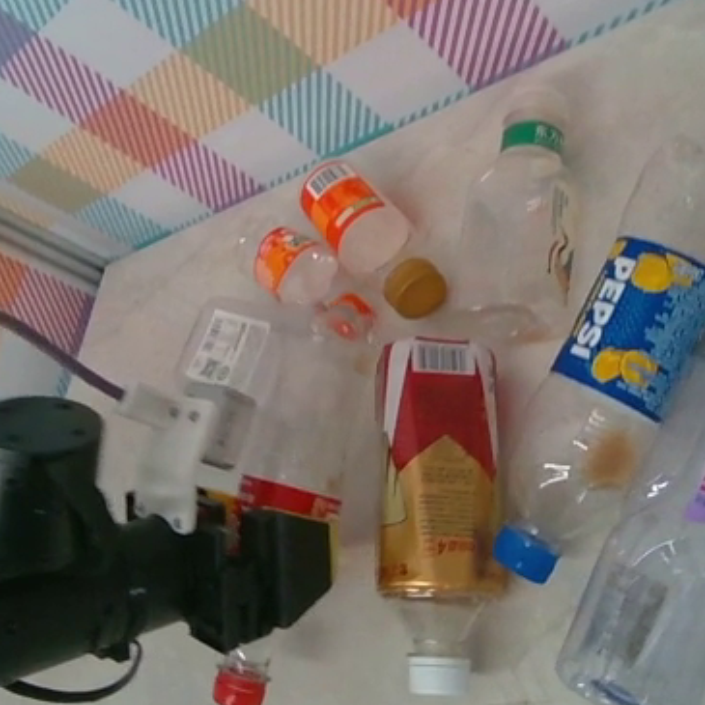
Q1. Should the blue-labelled bottle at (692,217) go down or up in the frame in order to reach the white label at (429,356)?
A1. Down

Q2. In the image, does the white label appear to the left of the gripper? Yes or no?
A2. No

Q3. To place the white label at the blue-labelled bottle, which direction across the image would it travel, left or right?
A3. Right

